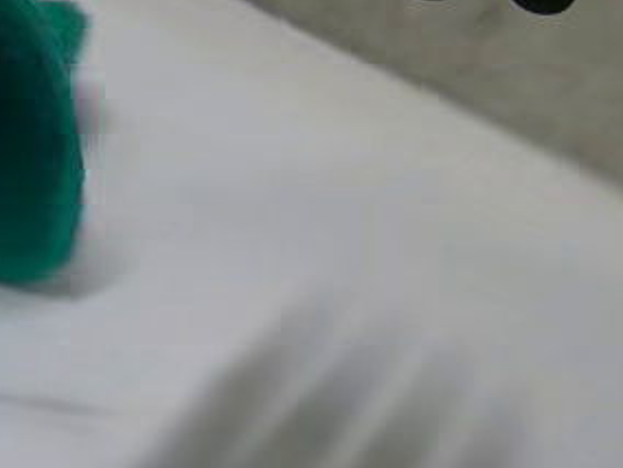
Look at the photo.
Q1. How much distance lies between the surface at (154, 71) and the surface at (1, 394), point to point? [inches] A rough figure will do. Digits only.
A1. 11

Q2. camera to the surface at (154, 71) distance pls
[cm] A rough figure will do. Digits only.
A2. 48

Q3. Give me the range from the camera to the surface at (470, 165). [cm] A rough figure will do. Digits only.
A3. 55

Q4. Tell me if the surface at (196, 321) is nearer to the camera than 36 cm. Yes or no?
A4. yes

